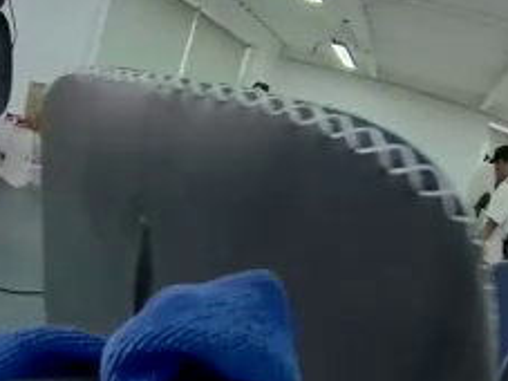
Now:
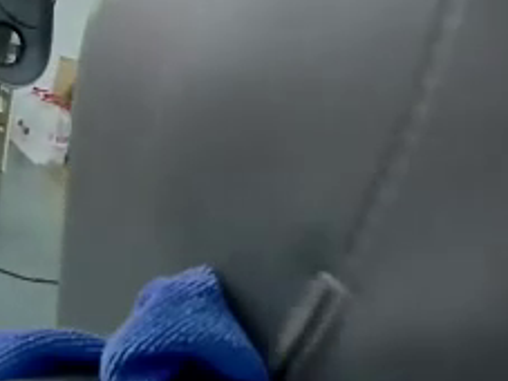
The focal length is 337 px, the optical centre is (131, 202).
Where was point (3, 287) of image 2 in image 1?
out of view
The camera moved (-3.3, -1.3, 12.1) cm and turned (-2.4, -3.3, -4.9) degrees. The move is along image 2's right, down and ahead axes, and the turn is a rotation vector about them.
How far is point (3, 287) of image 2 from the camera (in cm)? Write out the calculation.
In image 1: out of view, so can't triangulate
Depth ~ 106.9 cm
